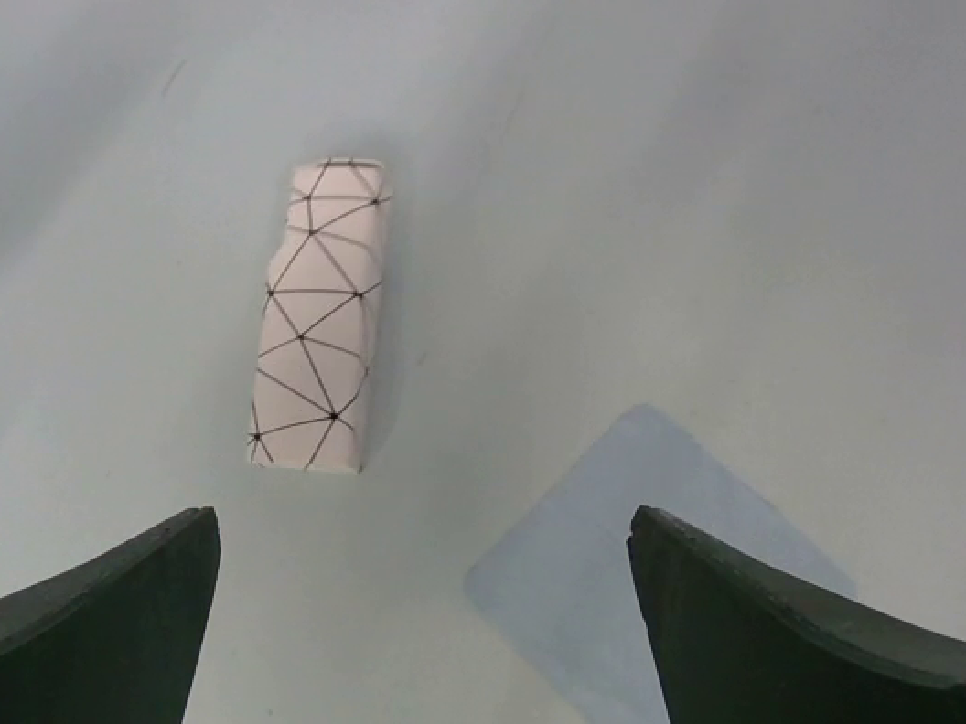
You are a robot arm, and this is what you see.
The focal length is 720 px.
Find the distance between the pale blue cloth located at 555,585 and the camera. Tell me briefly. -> About 34.9 cm.
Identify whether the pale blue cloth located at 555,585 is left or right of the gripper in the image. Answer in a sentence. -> That's right.
